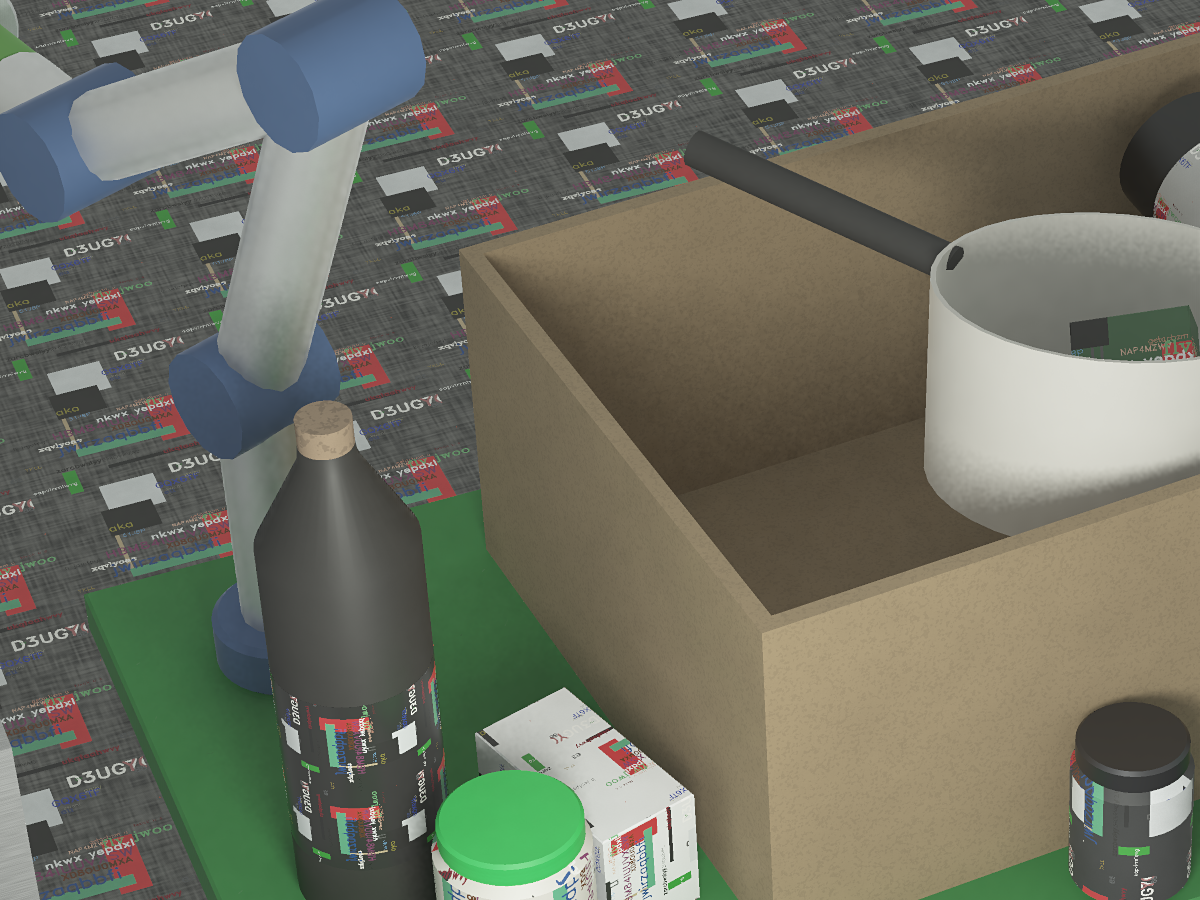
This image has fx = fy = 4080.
I need the actual distance from the jar near <513, 841> to the pot near <1009, 397>, not the on-screen one. In feet, please. Round it. Format: JSON

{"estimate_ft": 1}

What is the distance between the camera and the box near <610, 793>, in feet? Round it. Format: JSON

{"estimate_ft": 7}

The pot near <1009, 397> or point <875, 473>: which one is farther away from the camera? Format: JSON

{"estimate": "point <875, 473>"}

Where along the depth axis is the bottle near <351, 670>, counting from the camera, in feet? Round it. Format: JSON

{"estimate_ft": 7}

Which sits in front relative to the camera, point <476, 482> or point <218, 86>? Format: JSON

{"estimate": "point <218, 86>"}

